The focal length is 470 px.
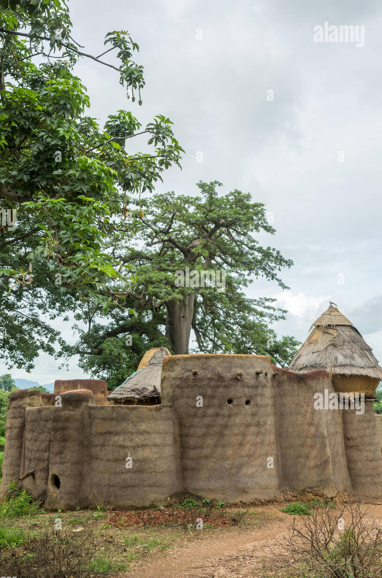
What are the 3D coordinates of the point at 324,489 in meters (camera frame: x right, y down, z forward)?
(2.60, 3.90, 9.08)

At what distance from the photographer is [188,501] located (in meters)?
8.29

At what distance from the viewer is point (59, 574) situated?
483cm

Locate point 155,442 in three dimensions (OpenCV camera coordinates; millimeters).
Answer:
(-652, 2791, 8569)

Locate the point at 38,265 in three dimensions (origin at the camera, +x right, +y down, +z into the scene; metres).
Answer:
(-5.28, -0.80, 16.56)

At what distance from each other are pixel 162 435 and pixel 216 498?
148 centimetres

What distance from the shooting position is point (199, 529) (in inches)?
280

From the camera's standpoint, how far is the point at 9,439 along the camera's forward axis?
1017 centimetres

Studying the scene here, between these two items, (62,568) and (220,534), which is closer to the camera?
(62,568)

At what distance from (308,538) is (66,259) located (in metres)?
4.12

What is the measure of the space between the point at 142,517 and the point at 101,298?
13.8 ft

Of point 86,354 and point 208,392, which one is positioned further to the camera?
point 86,354

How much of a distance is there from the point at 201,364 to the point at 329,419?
118 inches

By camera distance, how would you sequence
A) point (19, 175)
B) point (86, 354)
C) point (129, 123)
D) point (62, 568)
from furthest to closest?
point (86, 354)
point (129, 123)
point (19, 175)
point (62, 568)

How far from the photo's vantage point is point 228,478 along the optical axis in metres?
8.46

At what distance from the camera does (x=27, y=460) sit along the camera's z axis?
943 cm

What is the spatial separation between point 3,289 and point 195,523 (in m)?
13.0

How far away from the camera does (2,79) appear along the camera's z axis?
7.69m

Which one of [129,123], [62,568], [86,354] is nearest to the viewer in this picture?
[62,568]

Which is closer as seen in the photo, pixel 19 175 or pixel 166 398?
pixel 19 175

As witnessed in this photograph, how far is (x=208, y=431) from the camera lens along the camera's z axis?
341 inches

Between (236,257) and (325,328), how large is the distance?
457 inches

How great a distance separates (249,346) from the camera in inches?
836
